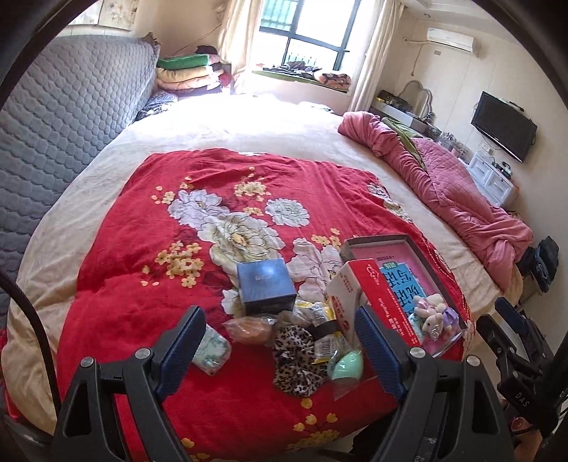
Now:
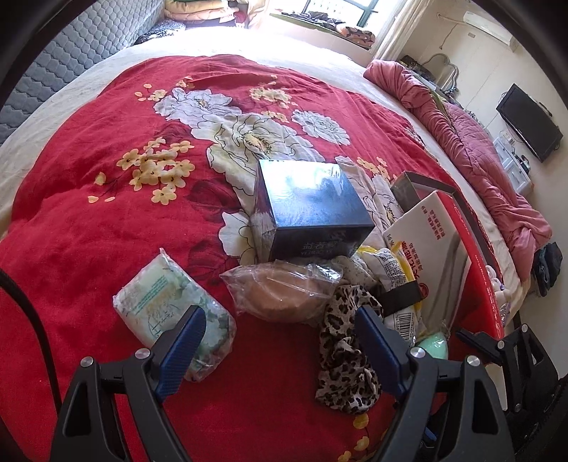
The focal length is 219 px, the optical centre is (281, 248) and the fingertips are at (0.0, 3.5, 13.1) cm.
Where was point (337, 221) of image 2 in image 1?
[275, 295]
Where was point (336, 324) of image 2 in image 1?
[279, 345]
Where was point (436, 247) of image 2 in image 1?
[349, 297]
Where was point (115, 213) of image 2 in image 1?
[162, 293]
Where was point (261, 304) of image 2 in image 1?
[240, 335]
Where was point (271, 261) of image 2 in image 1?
[246, 316]
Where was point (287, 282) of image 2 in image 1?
[251, 325]
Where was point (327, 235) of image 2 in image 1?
[273, 302]
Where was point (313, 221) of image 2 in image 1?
[263, 296]
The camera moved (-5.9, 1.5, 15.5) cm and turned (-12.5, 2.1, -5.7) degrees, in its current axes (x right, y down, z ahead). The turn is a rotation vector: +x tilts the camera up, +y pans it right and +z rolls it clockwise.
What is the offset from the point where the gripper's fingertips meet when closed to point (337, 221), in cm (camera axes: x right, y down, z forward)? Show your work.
Same point in image 1: (275, 295)
Lens distortion: small
Without the rotation = (275, 295) rotated by (12.5, -2.1, 5.7) degrees = (265, 245)
Parallax in x = 265 - 337 = -72 px
Pixels from centre = 265 - 281 = -16 px
Depth = (focal length × move right - pixels from centre × move ahead) / parallax = (219 × (-5.9) - (-16) × 15.5) / (-72) = (-1292.1 - (-248)) / (-72) = -1044.1 / (-72) = 14.5 cm
Right of the camera = (x - centre x) × depth / focal length = (337 - 281) × 14.5 / 219 = 3.7 cm
Down from the camera = (y - centre y) × depth / focal length = (221 - 248) × 14.5 / 219 = -1.8 cm
From the fingertips = (right, down, depth) - fingertips = (3.7, -1.8, 14.5) - (0.0, 3.5, 13.1) = (3.7, -5.3, 1.4) cm
If I closed now, would that point be between the fingertips? no
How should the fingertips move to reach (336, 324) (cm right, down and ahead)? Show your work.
Same point in image 1: (279, 345)
Lens distortion: too large to triangulate
Depth by eye ≈ 13.3 cm
Right of the camera ≈ 3.5 cm
Down from the camera ≈ 4.9 cm
From the fingertips = (right, down, depth) - fingertips = (3.5, 4.9, 13.3) - (0.0, 3.5, 13.1) = (3.5, 1.4, 0.2) cm
If I closed now, would that point be between the fingertips? maybe
